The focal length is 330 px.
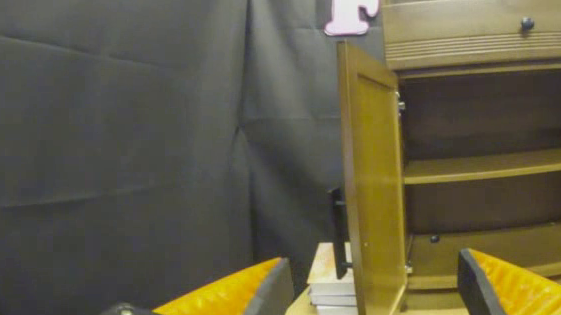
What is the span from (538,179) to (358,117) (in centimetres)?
77.9

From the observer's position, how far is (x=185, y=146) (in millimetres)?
1023

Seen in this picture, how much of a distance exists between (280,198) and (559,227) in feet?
3.370

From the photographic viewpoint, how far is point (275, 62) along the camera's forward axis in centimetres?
127.9

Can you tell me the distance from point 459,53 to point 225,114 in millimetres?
875

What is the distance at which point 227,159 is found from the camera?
1.189 m

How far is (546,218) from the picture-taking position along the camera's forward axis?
29.52 inches

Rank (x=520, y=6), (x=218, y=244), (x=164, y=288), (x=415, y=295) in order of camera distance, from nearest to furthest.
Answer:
(x=520, y=6)
(x=415, y=295)
(x=164, y=288)
(x=218, y=244)

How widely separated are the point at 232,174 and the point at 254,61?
53.4 centimetres

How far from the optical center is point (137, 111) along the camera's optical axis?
0.868m

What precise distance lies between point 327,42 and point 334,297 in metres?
1.076

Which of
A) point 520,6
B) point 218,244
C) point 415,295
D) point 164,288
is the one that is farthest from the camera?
point 218,244

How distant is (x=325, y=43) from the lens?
4.077 ft

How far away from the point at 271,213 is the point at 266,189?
11.5cm

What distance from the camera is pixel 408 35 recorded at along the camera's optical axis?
55.9cm

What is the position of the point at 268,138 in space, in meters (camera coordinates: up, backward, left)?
(0.084, -1.290, 0.049)

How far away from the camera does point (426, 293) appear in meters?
0.710

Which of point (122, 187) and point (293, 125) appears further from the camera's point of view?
point (293, 125)

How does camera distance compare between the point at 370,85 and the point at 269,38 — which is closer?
the point at 370,85

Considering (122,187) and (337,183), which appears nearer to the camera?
(122,187)

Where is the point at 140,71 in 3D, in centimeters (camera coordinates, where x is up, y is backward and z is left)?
(26.1, -86.9, 43.5)

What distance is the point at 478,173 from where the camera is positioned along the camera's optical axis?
0.531 metres

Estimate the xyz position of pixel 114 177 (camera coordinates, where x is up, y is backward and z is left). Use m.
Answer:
(-0.080, -0.789, 0.456)
